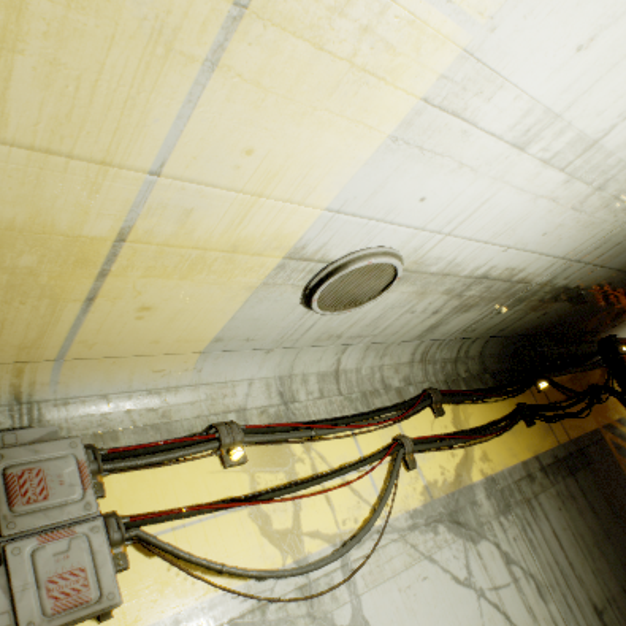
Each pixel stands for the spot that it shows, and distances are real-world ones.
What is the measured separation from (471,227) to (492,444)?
12.3 ft

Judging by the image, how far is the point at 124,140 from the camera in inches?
86.5

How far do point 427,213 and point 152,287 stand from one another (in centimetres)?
188

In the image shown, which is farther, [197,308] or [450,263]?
[450,263]

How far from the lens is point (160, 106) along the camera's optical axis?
6.97ft

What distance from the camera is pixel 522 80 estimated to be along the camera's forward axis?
273 centimetres

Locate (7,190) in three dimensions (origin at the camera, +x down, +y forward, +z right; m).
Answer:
(-0.48, 2.21, -1.23)

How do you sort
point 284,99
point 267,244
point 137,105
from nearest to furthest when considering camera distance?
point 137,105 → point 284,99 → point 267,244

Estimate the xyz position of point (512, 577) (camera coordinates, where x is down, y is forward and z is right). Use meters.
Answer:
(3.03, 5.37, 2.28)

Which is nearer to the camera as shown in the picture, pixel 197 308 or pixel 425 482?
pixel 197 308

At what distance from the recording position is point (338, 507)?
458cm

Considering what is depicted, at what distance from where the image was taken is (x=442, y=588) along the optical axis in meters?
4.73

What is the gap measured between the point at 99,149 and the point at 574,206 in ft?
12.6

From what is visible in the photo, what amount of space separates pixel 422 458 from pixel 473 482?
2.78ft

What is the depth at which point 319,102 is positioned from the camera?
2380 millimetres

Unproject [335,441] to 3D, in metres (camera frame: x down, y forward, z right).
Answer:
(1.31, 5.02, 0.23)

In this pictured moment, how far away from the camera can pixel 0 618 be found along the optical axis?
2.72 m

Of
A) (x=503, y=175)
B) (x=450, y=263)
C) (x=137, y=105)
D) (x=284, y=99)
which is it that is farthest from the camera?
(x=450, y=263)

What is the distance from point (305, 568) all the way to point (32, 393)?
7.83 ft

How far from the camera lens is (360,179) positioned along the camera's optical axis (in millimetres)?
2974

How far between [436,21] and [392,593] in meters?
4.36

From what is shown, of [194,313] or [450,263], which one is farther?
[450,263]

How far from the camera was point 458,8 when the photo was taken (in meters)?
2.21
